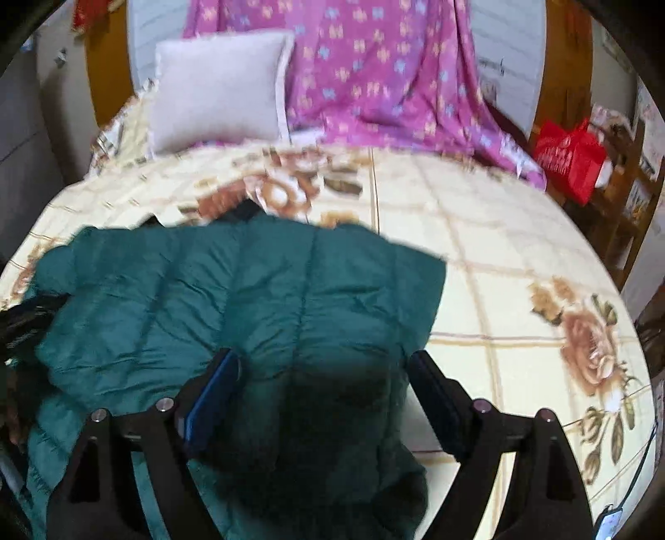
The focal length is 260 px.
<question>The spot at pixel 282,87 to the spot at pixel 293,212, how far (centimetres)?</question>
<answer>50.1 centimetres</answer>
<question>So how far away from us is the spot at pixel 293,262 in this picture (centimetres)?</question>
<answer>15.4 centimetres</answer>
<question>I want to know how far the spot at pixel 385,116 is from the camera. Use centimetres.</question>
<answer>63.2 centimetres</answer>
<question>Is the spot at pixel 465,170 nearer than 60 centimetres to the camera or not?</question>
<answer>yes</answer>
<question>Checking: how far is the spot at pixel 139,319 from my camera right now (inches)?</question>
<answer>5.0 inches</answer>
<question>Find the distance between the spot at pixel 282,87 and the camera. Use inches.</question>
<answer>21.1 inches</answer>
